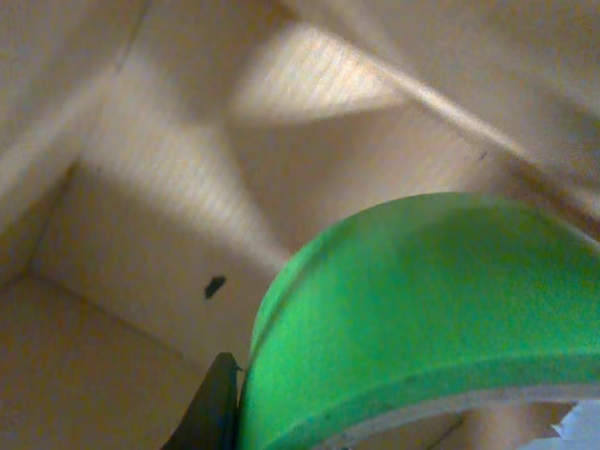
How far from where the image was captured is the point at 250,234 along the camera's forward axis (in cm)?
14.6

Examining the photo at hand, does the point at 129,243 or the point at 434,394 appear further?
the point at 129,243

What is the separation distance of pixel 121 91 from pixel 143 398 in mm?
110

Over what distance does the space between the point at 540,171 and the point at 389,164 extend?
4.7 centimetres

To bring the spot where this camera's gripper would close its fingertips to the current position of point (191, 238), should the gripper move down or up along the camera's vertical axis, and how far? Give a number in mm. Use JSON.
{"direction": "up", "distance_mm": 30}

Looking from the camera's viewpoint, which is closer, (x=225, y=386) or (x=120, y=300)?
(x=225, y=386)

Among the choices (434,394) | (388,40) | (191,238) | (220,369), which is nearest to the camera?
(434,394)

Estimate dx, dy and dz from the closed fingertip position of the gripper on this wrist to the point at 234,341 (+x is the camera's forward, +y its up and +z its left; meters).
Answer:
(0.068, -0.013, 0.017)

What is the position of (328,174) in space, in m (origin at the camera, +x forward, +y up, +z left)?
(0.138, 0.017, -0.009)

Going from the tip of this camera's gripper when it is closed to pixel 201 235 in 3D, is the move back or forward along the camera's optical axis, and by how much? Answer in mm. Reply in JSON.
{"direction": "forward", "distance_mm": 51}

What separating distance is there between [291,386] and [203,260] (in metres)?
0.093

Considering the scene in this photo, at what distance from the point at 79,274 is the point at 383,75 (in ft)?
0.436

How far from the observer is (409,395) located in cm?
5.7

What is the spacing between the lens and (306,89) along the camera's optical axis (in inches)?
5.02

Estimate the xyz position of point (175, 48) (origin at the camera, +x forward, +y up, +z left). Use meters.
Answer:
(0.124, 0.056, 0.039)

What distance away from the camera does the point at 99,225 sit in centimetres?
14.5

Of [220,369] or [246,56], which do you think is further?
[246,56]

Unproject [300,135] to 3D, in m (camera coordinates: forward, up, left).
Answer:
(0.133, 0.029, 0.000)

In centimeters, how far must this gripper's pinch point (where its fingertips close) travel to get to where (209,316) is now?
6.9

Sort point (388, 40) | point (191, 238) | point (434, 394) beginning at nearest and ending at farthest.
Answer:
point (434, 394) → point (388, 40) → point (191, 238)

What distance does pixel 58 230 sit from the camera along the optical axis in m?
0.146

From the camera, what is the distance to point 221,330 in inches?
6.32

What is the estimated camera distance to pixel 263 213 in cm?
14.3

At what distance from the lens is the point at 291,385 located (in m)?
0.065

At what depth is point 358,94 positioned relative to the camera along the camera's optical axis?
0.422 ft
